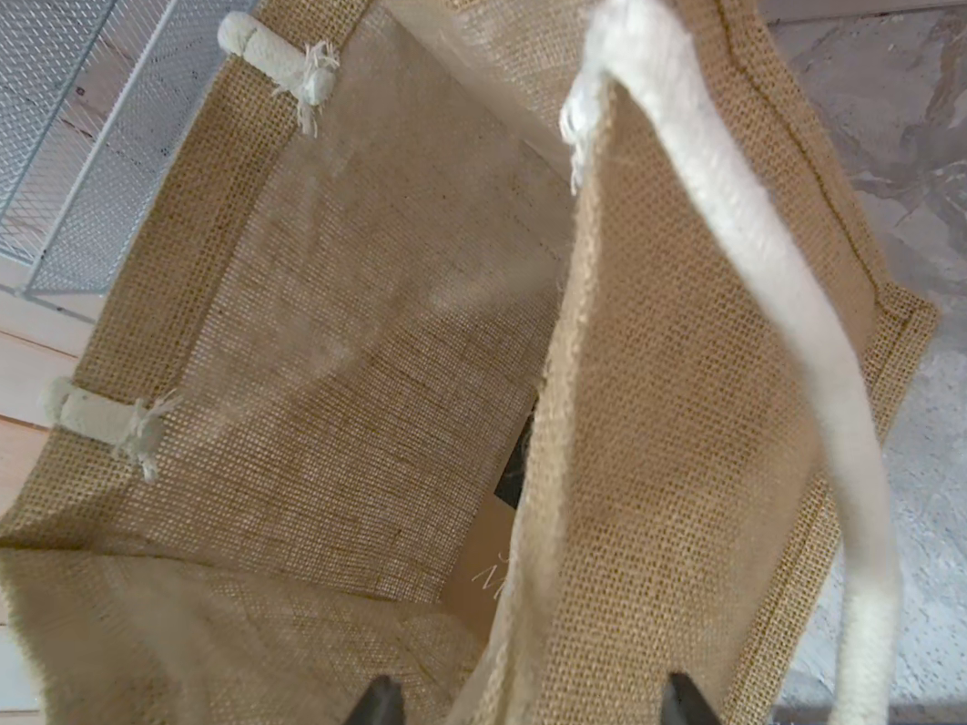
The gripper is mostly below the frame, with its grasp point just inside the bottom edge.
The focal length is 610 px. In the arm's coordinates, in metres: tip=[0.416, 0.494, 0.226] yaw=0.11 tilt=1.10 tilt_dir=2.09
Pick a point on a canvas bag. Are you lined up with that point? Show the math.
Canvas bag: at (371, 289)
Spot straight below the gripper: (864, 717)
Offset right in the image ≈ -0.120 m
Offset up in the image ≈ 0.145 m
Image right, in the arm's axes = (cos(yaw), sin(yaw)) = (cos(0.11), sin(0.11)) = (0.994, 0.110)
Image up, in the arm's axes = (-sin(yaw), cos(yaw)) = (-0.110, 0.994)
Move = offset right × image right + offset up × image up = -0.120 × (0.994, 0.110) + 0.145 × (-0.110, 0.994) = (-0.135, 0.131) m
Target = tip + move = (0.416, 0.494) + (-0.135, 0.131) = (0.281, 0.625) m
Length of the move = √((-0.135)² + 0.131²) = 0.188 m
Lined up (within 0.02 m)? 0.188 ≥ 0.02, so no
